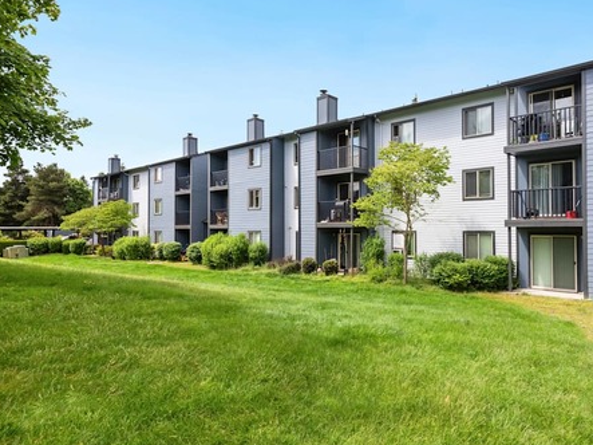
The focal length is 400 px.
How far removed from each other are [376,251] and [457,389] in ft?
46.4

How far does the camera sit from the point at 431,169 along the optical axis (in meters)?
15.0

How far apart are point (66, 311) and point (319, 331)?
3.72 meters

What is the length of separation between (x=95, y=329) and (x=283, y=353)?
2.48 metres

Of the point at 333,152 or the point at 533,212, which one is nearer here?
the point at 533,212

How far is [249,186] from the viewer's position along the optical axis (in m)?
25.7

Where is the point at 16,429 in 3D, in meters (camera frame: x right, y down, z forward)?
(-2.01, 1.50, 3.28)

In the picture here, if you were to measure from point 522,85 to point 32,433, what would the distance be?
15.8 metres

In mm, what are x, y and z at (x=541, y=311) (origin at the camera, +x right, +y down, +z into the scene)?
(6740, 2442, 10212)

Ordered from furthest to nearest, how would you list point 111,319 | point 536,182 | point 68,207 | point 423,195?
point 68,207, point 423,195, point 536,182, point 111,319

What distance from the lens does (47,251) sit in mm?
37152

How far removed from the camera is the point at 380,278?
16.5m

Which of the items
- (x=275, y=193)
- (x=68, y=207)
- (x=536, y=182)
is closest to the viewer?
(x=536, y=182)

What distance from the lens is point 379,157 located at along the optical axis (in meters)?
16.4

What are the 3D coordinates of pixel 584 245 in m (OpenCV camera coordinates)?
(9.52, 0.78, 12.01)

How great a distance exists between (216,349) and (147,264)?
22506mm

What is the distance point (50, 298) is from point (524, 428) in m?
7.10

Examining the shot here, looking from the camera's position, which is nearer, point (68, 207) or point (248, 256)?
point (248, 256)

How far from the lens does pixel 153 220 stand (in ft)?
114

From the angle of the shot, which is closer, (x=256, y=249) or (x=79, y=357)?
(x=79, y=357)

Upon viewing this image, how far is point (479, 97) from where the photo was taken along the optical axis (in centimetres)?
1526

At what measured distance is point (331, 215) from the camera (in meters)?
20.7

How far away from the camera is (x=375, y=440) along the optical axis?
10.6 feet
